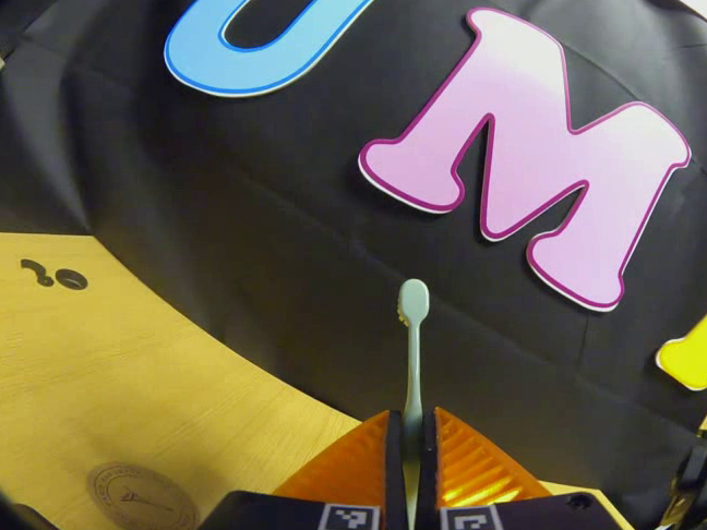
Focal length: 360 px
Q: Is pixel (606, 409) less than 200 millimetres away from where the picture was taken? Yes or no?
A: No.
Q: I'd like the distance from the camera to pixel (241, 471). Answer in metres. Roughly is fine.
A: It's 0.29 metres away.
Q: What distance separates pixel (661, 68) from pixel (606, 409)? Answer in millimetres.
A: Close to 592 millimetres.
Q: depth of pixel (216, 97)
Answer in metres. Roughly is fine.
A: The depth is 0.38 metres.
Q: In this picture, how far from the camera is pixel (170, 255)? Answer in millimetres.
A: I'd estimate 499 millimetres.
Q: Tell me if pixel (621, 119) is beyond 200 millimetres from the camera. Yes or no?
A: Yes.
